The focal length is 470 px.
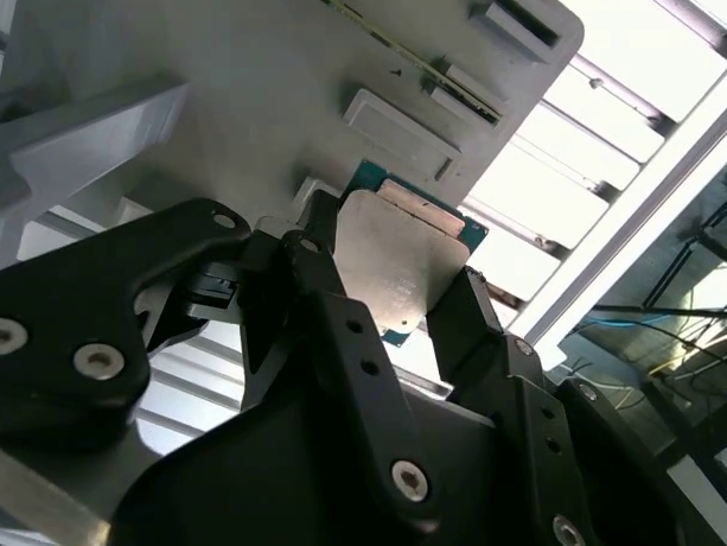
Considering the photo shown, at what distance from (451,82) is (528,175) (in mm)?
75

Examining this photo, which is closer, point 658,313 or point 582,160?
point 582,160

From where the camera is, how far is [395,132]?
214 mm

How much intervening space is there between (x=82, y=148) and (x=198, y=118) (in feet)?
0.28

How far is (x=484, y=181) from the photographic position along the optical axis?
244 mm

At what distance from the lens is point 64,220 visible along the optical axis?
0.26 metres

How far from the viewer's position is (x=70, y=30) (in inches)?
8.05

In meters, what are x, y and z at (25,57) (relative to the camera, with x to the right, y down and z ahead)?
(-0.153, -0.098, 0.210)

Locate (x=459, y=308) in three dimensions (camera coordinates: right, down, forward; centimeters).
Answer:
(2.9, 1.1, 14.5)

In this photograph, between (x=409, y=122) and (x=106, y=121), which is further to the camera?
(x=409, y=122)

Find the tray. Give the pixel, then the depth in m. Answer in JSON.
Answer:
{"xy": [222, 64], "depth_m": 0.211}

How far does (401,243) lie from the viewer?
0.14 metres

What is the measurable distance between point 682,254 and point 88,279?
1377 mm

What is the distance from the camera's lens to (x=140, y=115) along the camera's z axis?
181 mm

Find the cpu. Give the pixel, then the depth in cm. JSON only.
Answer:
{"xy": [401, 255], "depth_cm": 14.6}

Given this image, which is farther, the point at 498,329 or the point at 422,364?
the point at 422,364

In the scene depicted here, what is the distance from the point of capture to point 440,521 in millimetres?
68

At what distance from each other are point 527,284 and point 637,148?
0.298 feet

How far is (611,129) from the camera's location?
0.23 metres
